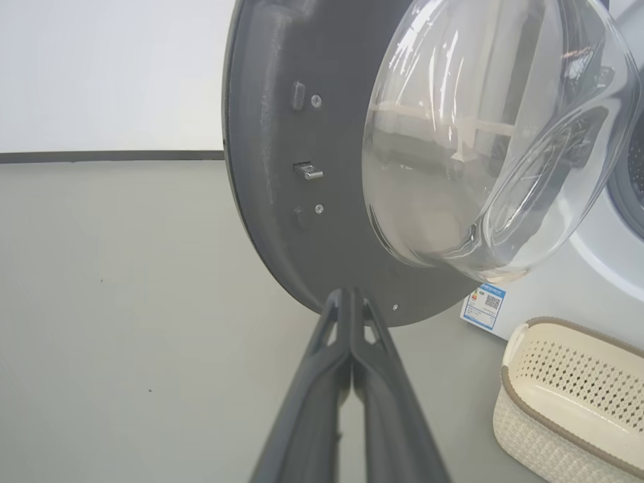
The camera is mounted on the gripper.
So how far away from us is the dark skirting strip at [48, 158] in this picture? 172.5 centimetres
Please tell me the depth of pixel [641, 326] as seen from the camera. 48.7 centimetres
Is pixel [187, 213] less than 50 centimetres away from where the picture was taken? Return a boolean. False
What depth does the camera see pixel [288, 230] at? 27.1 centimetres
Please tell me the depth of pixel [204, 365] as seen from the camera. 70.3 centimetres
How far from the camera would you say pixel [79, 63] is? 152.0 centimetres
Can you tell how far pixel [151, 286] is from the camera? 93.9 centimetres
